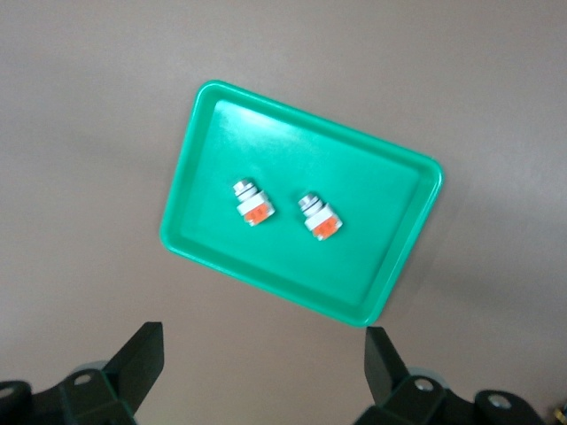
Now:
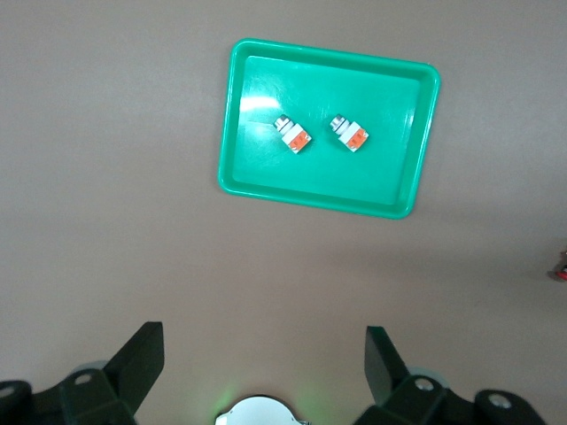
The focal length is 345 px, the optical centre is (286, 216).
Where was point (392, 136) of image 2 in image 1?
[371, 230]
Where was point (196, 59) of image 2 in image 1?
[158, 91]
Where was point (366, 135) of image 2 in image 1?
[339, 224]
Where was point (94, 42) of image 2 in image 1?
[47, 45]
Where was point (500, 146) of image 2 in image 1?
[501, 270]
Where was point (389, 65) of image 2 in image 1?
[383, 149]
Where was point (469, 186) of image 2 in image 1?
[452, 307]
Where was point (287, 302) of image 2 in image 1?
[217, 379]
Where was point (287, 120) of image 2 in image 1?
[249, 186]
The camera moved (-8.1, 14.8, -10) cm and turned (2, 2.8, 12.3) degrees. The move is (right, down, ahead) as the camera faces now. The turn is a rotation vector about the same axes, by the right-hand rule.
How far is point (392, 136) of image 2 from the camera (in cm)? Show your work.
Same point in image 1: (371, 230)
Lens distortion: small
With the camera's turn undone = (371, 230) rotated by (-2, -2.8, -12.3) degrees = (356, 225)
Disparity in y = 225 - 136 = 89 px
Pixels from centre = 225 - 216 = 9 px
Depth = (focal length * move down - pixels from centre * move ahead) / disparity = (345 * 14.8 - 9 * (-10)) / 89 = (5106 - (-90)) / 89 = 5196 / 89 = 58.4 cm
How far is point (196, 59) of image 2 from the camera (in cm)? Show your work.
Same point in image 1: (158, 91)
Lens distortion: small
With the camera's turn undone = (158, 91) rotated by (-2, -2.8, -12.3) degrees = (117, 134)
Disparity in x = 117 - 196 = -79 px
Pixels from centre = 117 - 286 = -169 px
Depth = (focal length * move right - pixels from centre * move ahead) / disparity = (345 * (-8.1) - (-169) * (-10)) / (-79) = (-2794.5 - 1690) / (-79) = -4484.5 / (-79) = 56.8 cm
